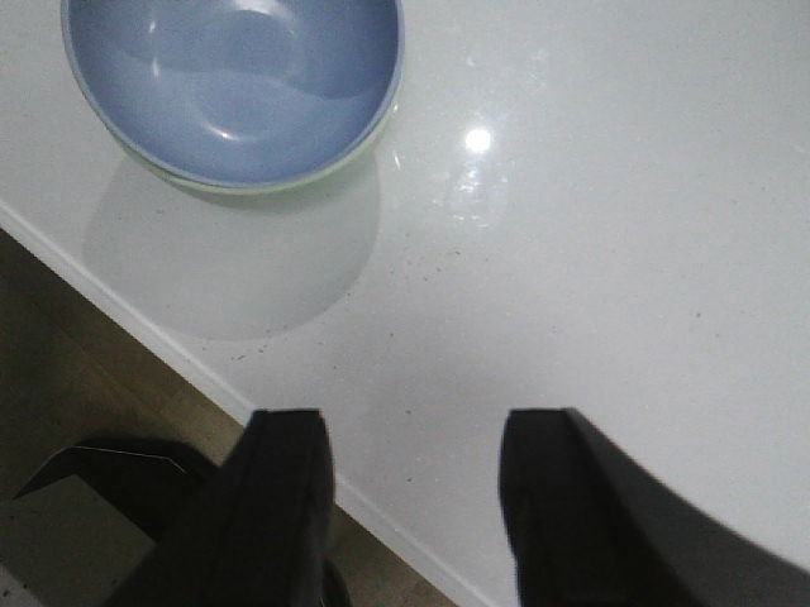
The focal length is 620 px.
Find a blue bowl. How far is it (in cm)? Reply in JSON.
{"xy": [243, 95], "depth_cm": 33.2}
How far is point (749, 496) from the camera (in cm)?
28.1
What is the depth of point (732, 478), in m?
0.283
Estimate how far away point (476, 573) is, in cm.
26.9
